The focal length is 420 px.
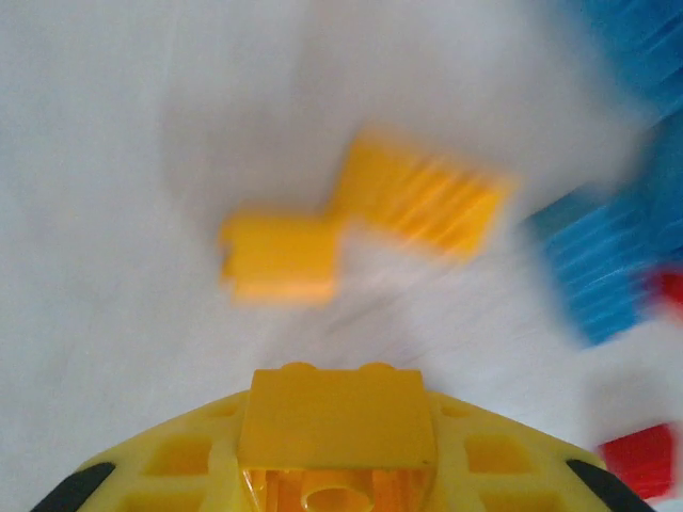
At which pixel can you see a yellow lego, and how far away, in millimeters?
(335, 416), 66 millimeters

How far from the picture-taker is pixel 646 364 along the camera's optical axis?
0.22 meters

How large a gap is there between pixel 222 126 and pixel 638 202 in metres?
0.16

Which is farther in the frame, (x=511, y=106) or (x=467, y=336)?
(x=467, y=336)

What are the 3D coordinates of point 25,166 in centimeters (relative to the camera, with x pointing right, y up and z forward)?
(-10.5, 3.1, 14.0)

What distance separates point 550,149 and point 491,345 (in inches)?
3.63

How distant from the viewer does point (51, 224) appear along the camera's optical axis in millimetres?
150

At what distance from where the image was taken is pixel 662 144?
0.16 meters

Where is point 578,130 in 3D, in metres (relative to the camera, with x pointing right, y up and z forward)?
(0.094, 0.049, 0.161)

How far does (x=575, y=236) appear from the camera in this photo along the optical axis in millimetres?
157

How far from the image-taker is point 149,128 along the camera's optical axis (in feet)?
0.46

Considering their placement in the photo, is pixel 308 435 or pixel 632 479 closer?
pixel 308 435

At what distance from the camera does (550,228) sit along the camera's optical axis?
162 mm

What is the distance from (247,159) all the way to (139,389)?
11.4 cm

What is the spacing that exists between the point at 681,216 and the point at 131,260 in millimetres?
211

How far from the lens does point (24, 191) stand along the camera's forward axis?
144 millimetres

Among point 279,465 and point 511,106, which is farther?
point 511,106

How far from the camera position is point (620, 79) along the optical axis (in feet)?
0.46
